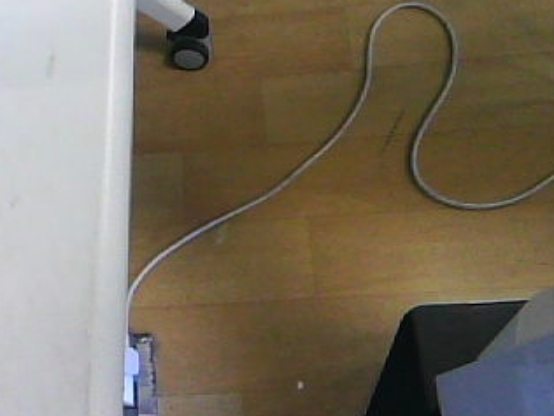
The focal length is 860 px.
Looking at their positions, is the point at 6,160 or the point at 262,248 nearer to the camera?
the point at 6,160

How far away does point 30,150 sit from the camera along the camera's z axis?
0.380 meters

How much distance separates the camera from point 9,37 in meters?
0.405

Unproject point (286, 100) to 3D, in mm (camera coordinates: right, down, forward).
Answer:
(16, -190, 1544)

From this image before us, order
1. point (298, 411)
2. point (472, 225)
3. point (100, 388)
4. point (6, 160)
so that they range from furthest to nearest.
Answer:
point (472, 225)
point (298, 411)
point (6, 160)
point (100, 388)

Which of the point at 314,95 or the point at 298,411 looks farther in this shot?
the point at 314,95

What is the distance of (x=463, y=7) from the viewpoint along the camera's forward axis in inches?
64.81

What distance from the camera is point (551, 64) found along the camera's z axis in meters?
1.591

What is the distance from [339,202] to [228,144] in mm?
217

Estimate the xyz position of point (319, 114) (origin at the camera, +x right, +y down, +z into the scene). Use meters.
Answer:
(0.074, -0.163, 1.532)

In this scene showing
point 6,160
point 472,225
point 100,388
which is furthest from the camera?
point 472,225

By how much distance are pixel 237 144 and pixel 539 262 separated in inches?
20.54

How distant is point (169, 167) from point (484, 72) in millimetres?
583

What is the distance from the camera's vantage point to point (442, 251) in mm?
1422

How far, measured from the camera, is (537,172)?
58.90 inches

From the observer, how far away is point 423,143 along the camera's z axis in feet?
4.966

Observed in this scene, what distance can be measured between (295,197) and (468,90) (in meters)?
0.373

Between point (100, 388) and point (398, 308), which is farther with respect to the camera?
point (398, 308)

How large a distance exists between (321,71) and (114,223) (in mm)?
1244

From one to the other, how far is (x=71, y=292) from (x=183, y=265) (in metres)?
1.034

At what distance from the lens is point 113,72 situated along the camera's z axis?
1.313 ft

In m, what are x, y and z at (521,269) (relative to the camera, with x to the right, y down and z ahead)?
(0.381, 0.097, 1.415)

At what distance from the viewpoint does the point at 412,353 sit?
1.074 m
